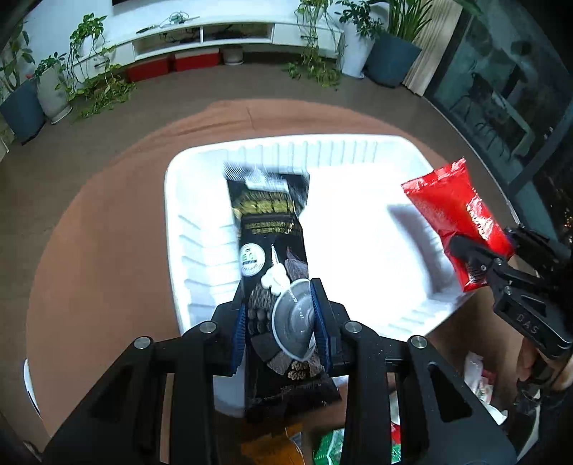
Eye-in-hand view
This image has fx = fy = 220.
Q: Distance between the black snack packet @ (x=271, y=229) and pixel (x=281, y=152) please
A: approximately 135 millimetres
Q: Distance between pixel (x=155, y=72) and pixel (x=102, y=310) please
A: approximately 1828 millimetres
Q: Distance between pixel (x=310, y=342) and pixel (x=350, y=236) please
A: approximately 160 millimetres
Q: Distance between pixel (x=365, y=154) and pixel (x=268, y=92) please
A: approximately 1226 millimetres
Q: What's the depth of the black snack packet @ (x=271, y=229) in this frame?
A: approximately 127 millimetres
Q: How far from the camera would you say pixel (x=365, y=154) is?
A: approximately 269 millimetres
